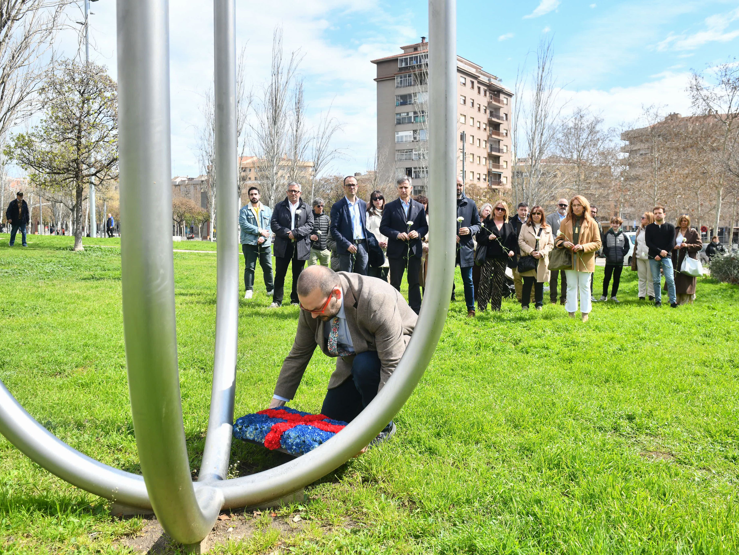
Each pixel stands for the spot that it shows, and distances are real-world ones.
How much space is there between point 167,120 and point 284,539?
217 cm

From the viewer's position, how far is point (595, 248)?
9096 mm

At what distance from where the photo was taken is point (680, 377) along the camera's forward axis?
5.88 metres

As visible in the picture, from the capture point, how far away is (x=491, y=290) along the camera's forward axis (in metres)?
10.4

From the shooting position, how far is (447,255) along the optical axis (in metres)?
2.62

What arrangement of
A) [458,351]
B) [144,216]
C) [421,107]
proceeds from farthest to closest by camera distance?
[421,107], [458,351], [144,216]

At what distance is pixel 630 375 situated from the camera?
5886mm

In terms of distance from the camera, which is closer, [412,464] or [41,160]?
[412,464]

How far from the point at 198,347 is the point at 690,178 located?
35485 mm

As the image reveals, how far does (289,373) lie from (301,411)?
0.51m

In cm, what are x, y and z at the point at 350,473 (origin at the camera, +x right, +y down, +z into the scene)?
(-12, 129, 365)

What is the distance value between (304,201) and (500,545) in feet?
28.1

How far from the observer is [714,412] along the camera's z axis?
4811mm

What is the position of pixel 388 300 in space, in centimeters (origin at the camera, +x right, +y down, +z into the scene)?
(14, 16, 391)

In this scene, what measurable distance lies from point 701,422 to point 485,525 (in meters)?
2.62

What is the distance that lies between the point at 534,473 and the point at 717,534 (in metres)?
1.03

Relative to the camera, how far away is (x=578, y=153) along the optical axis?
44248 mm

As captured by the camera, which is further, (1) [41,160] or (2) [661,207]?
(1) [41,160]

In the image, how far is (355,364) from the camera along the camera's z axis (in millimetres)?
4020

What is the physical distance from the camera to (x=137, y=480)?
2933mm

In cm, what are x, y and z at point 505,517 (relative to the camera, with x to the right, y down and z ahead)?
(75, 132, 304)

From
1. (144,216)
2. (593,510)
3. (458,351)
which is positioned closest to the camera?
(144,216)

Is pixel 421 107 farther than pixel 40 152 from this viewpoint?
Yes
